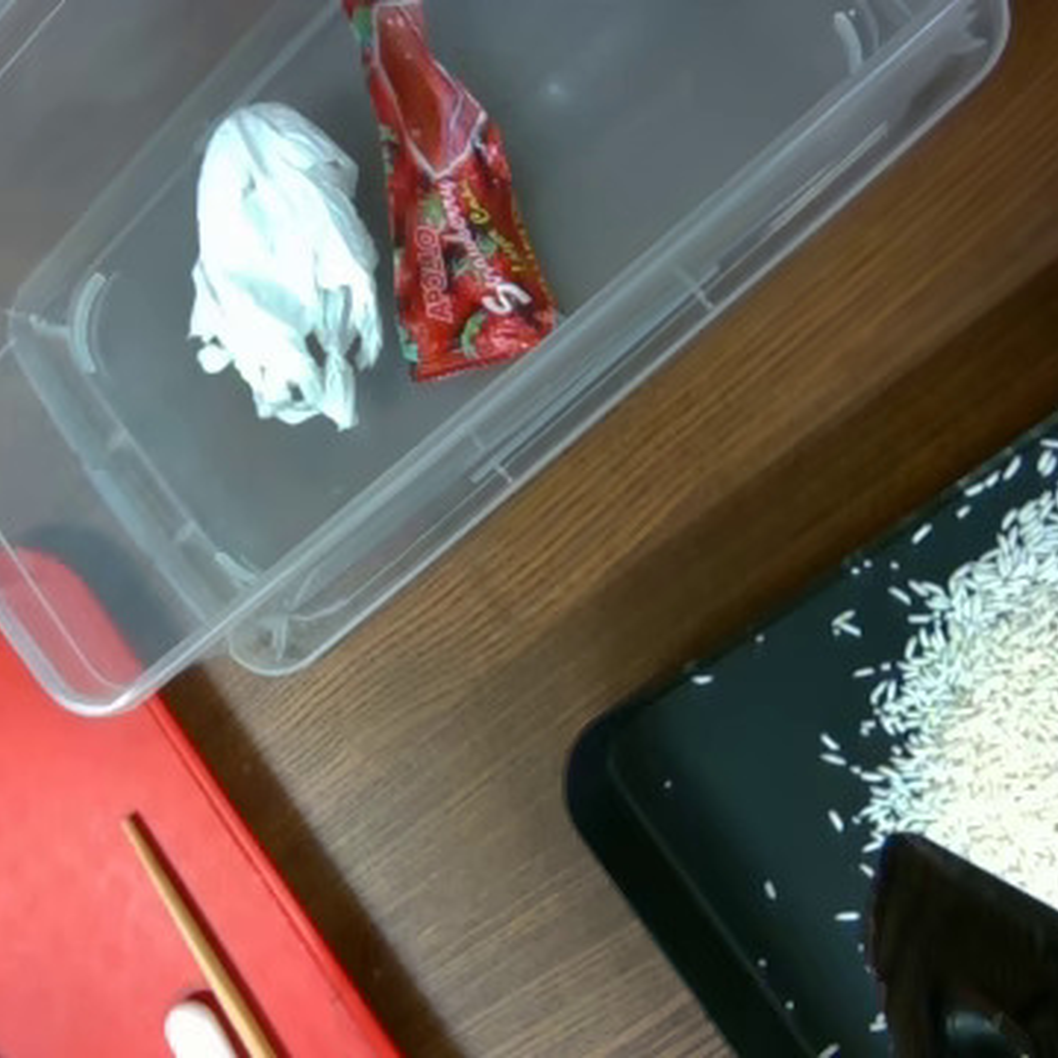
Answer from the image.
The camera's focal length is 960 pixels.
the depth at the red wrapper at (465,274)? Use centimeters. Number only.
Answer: 30.7
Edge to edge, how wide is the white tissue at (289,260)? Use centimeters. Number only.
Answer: 5.9
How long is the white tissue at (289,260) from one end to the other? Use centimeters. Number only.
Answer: 10.1
